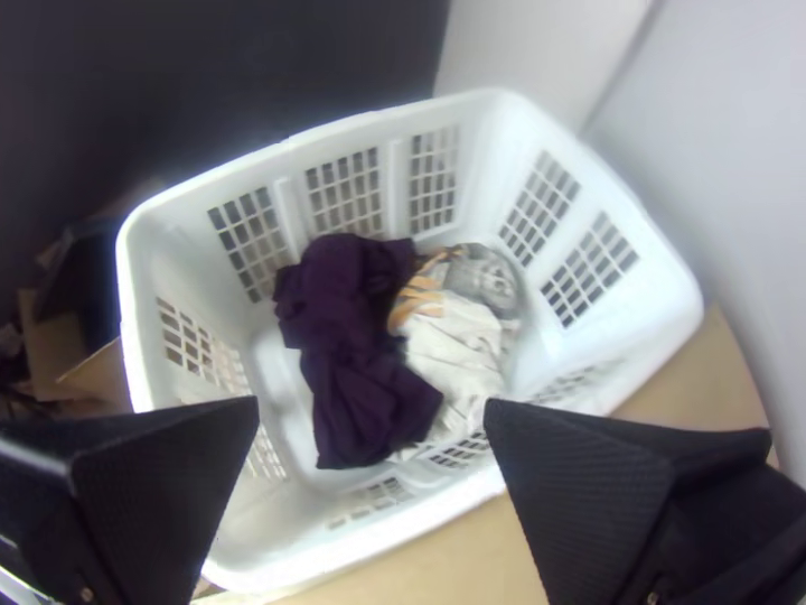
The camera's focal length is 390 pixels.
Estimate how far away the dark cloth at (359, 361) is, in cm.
50.7
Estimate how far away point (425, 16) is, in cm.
77.1
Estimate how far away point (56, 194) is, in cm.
55.4
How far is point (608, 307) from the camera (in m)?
0.436
